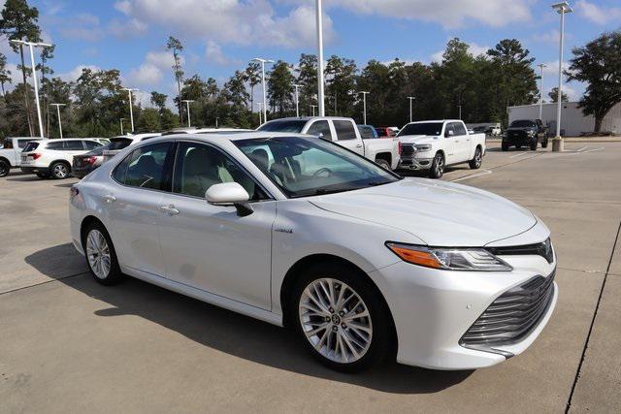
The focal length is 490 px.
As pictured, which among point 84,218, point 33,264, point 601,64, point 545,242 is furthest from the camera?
point 601,64

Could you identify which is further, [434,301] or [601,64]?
[601,64]

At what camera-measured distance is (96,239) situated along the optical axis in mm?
5137

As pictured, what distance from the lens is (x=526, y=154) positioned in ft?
82.8

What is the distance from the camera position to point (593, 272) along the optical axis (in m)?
5.06

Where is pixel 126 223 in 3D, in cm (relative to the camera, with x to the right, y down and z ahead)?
(-171, 15, 459)

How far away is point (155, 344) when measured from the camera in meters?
3.78

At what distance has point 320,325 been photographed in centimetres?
329

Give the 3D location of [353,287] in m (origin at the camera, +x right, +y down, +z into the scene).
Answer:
(0.26, 0.49, 3.00)

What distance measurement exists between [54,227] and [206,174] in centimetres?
588

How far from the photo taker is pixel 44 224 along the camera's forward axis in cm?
900

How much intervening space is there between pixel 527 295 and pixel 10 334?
13.0ft

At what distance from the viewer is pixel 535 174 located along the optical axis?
15.1 m

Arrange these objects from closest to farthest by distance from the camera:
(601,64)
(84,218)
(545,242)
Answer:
(545,242) → (84,218) → (601,64)

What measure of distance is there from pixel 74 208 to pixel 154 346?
245cm

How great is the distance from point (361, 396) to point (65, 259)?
486 centimetres

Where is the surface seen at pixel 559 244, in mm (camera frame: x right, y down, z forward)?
(3142, 478, 6227)

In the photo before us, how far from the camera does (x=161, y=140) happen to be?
15.0 feet

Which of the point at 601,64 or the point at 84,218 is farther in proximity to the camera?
the point at 601,64

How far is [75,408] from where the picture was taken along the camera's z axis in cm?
297

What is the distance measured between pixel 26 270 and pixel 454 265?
531cm

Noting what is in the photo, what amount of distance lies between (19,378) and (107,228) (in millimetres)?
1811
